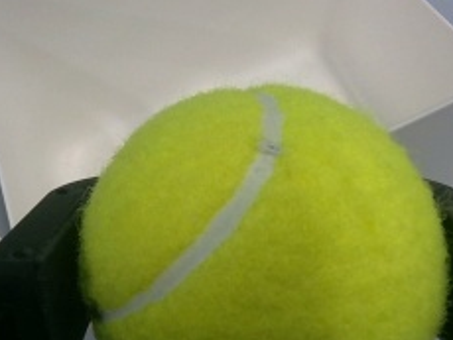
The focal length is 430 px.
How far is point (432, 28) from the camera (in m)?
0.246
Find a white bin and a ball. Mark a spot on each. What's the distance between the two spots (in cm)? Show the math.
White bin: pixel (64, 56), depth ~ 27.0 cm
Ball: pixel (262, 254), depth ~ 6.2 cm
Offset across the image ~ 14.8 cm
Depth offset = 27.0 - 6.2 = 20.8 cm
Distance = sqrt(offset across the image**2 + depth offset**2) = sqrt(14.8**2 + 20.8**2) = 25.5 cm
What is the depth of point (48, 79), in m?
0.274
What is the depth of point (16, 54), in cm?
25.2
